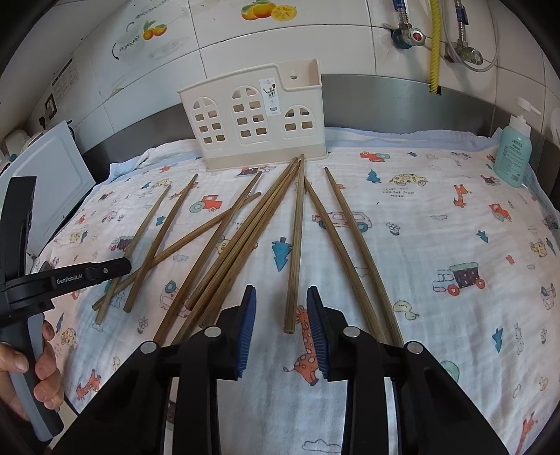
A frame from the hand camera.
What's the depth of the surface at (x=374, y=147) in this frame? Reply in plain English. Looking through the camera, the surface at (x=374, y=147) is about 29.6 centimeters away.
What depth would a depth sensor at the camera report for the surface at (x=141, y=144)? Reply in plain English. The camera sees the surface at (x=141, y=144) at a depth of 42.3 centimeters.
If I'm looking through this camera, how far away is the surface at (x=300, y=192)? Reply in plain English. The surface at (x=300, y=192) is at a depth of 23.0 centimeters.
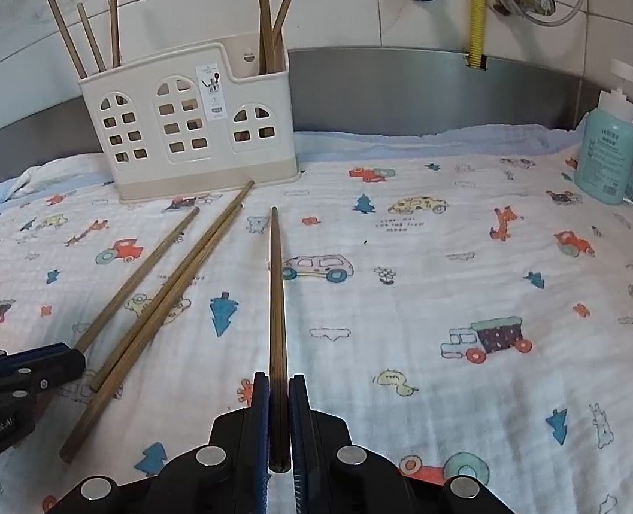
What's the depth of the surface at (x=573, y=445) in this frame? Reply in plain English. Looking through the camera, the surface at (x=573, y=445) is about 13.0 centimeters away.
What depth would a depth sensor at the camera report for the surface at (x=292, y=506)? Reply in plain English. The camera sees the surface at (x=292, y=506) at a depth of 12.5 centimeters.
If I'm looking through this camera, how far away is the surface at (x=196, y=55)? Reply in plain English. The surface at (x=196, y=55) is at a depth of 26.0 centimeters.
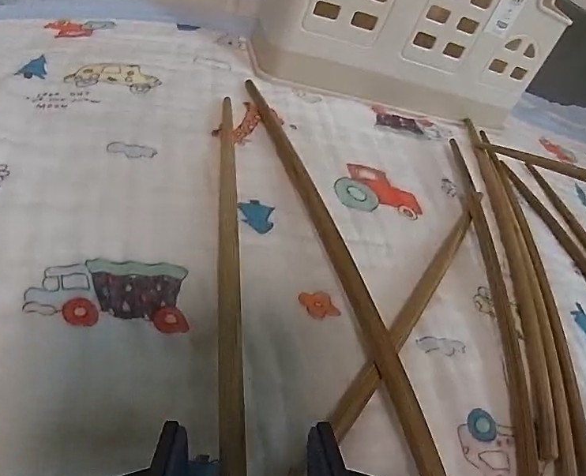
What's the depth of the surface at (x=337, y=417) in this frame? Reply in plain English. Looking through the camera, the surface at (x=337, y=417) is about 14.3 centimeters away.
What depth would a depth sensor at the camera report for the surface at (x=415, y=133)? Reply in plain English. The camera sees the surface at (x=415, y=133) at a depth of 28.6 centimeters.
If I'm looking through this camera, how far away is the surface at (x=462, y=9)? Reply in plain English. The surface at (x=462, y=9) is at a depth of 25.2 centimeters.
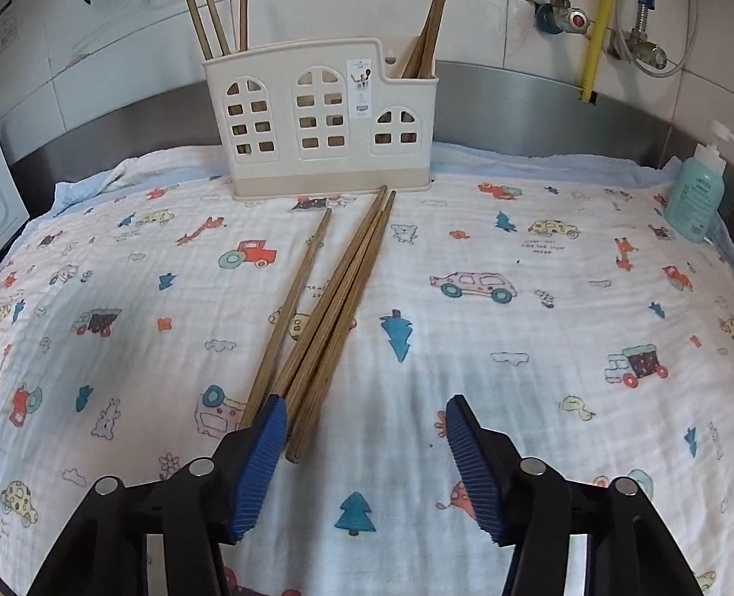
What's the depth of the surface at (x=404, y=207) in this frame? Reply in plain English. Looking through the camera, the surface at (x=404, y=207) is about 28.3 centimeters away.
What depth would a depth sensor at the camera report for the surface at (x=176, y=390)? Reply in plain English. The camera sees the surface at (x=176, y=390) at a depth of 16.1 centimeters.
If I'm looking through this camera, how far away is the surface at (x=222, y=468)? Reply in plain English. The surface at (x=222, y=468) is at a depth of 7.2 centimeters.
